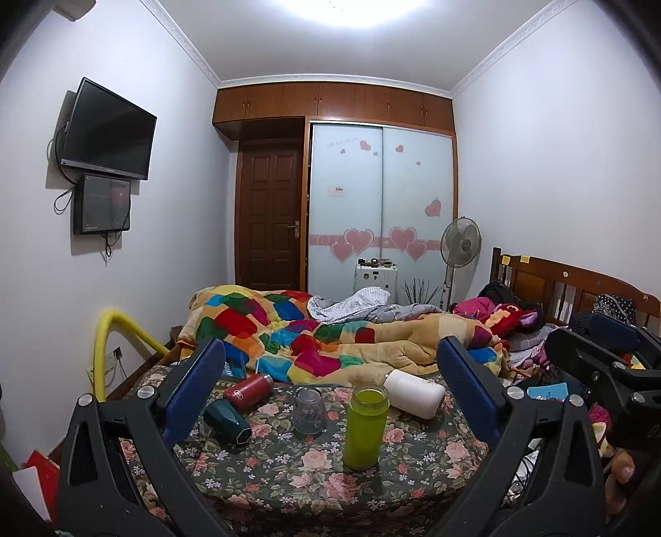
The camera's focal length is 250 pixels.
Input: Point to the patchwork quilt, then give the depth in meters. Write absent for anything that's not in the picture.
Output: (289, 326), 1.15 meters
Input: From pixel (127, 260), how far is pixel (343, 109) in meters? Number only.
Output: 2.29
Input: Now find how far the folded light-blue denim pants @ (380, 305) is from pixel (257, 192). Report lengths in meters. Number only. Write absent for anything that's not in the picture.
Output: absent
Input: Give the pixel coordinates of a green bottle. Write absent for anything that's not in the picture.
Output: (366, 428)
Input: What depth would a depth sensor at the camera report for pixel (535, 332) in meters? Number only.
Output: 1.00
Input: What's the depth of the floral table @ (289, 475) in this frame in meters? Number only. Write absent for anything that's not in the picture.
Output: 0.33
